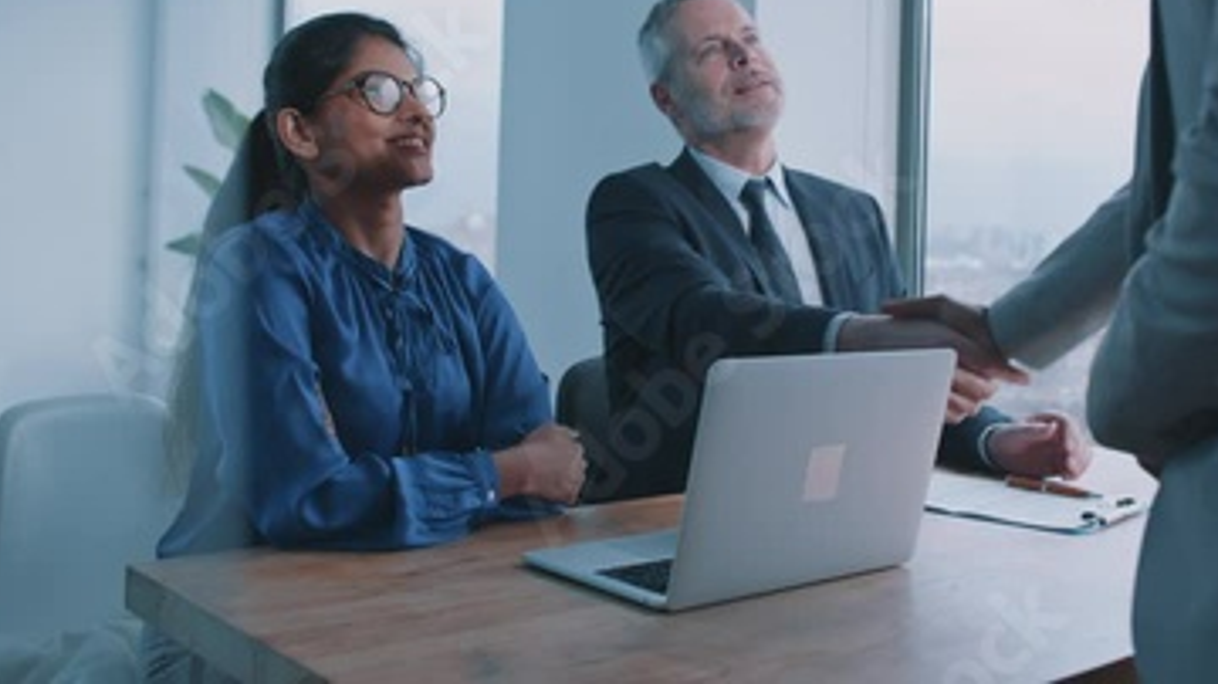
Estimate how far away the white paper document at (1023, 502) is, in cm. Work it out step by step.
Opposite edges: (929, 483), (1142, 513)
Physical size ≈ 28.1 cm
Apparent size = √((1142 − 929)² + (513 − 483)²) = 215 px
Focal length ≈ 1240 px
Depth = focal length × physical size ÷ apparent size = 1240 × 28.1 ÷ 215 = 162.1 cm
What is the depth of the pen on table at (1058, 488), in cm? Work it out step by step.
Opposite edges: (1004, 478), (1101, 494)
Physical size ≈ 13.6 cm
Apparent size = √((1101 − 1004)² + (494 − 478)²) = 98 px
Depth = focal length × physical size ÷ apparent size = 1240 × 13.6 ÷ 98 = 172.1 cm
